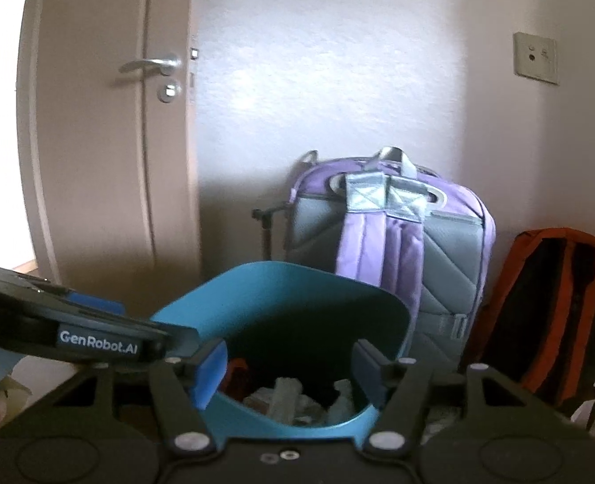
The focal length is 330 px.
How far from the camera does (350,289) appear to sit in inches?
15.20

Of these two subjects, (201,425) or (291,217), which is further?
(291,217)

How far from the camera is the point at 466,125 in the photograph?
0.50m

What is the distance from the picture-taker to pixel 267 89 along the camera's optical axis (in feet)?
2.15

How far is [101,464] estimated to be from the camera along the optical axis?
41 mm

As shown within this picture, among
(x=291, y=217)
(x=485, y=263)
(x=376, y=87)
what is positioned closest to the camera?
(x=485, y=263)

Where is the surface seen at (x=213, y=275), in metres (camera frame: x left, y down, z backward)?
(0.234, 0.093, -0.894)

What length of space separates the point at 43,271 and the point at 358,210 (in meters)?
1.17

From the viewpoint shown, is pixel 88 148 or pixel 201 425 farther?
pixel 88 148

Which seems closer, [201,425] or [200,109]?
[201,425]

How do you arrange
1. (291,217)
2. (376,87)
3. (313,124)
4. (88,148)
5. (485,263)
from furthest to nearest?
(88,148)
(313,124)
(376,87)
(291,217)
(485,263)

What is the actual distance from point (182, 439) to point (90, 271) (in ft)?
3.46

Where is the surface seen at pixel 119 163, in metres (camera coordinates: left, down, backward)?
(0.451, -0.208, -0.735)

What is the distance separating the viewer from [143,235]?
79.3cm

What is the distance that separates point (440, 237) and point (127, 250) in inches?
30.78

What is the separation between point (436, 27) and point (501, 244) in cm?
41.2

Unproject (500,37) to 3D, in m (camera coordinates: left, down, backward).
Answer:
(-0.351, -0.365, -0.409)

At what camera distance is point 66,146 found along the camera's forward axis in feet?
2.49

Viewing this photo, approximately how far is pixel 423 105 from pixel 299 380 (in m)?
0.51

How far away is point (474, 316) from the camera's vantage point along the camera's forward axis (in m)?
0.42

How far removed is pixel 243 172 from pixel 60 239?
0.69m

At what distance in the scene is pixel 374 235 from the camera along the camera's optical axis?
1.356ft

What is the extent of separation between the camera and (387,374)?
9.3 cm
